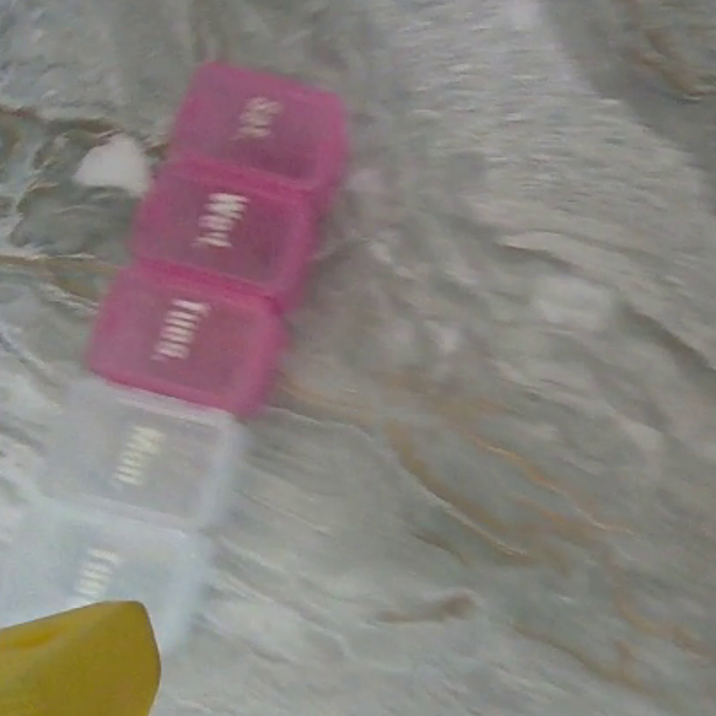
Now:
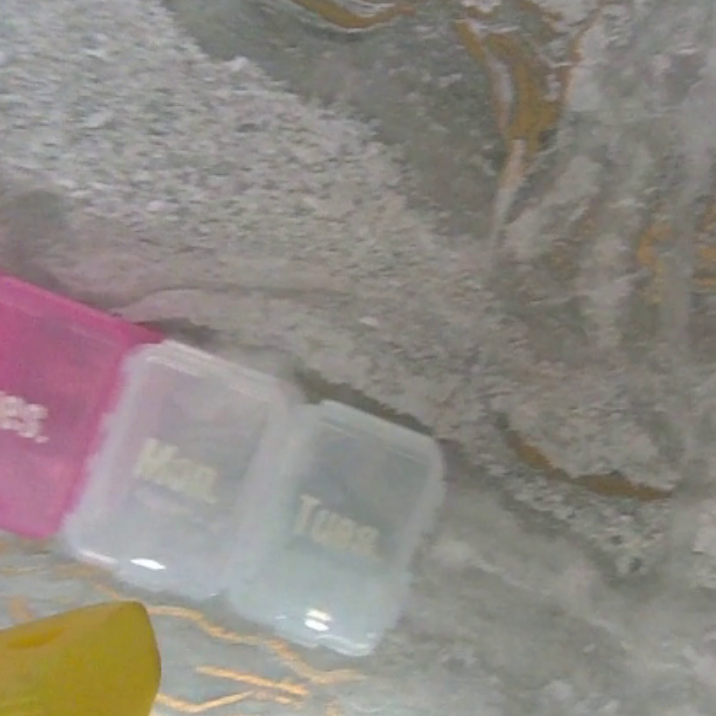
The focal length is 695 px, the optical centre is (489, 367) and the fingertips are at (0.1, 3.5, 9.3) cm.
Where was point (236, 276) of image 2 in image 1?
[589, 231]
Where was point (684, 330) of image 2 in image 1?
out of view
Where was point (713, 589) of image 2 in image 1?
out of view
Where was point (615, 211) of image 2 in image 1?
out of view
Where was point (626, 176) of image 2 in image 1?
out of view
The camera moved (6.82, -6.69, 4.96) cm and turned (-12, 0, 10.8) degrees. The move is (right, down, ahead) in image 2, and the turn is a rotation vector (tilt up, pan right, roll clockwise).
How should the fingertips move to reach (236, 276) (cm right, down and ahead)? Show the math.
In image 1: (589, 231)
Lens distortion: small
Corrected for the turn = (589, 231) rotated by (12, 0, -10.8) degrees = (552, 54)
Parallax in x = 552 - 236 = 316 px
Pixels from centre = 552 - 489 = 63 px
Depth = (focal length * move right - pixels from centre * move ahead) / parallax = (695 * 6.82 - 63 * 4.96) / 316 = (4739.9 - 312.48) / 316 = 4427.42 / 316 = 14.0 cm
Right of the camera = (x - centre x) * depth / focal length = (236 - 489) * 14.0 / 695 = -5.1 cm
Down from the camera = (y - centre y) * depth / focal length = (276 - 367) * 14.0 / 695 = -1.8 cm
Offset = (right, down, depth) - fingertips = (-5.1, -1.8, 14.0) - (0.1, 3.5, 9.3) = (-5.2, -5.3, 4.7) cm
Between the fingers? no
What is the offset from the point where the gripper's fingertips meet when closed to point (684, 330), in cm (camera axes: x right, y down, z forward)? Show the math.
In image 1: out of view, so can't triangulate
Estimated depth: about 14.5 cm
Right of the camera = (x - centre x) * depth / focal length = (684 - 489) * 14.5 / 695 = 4.1 cm
Down from the camera = (y - centre y) * depth / focal length = (330 - 367) * 14.5 / 695 = -0.8 cm
Offset = (right, down, depth) - fingertips = (4.1, -0.8, 14.5) - (0.1, 3.5, 9.3) = (4.0, -4.3, 5.2) cm
Between the fingers? no
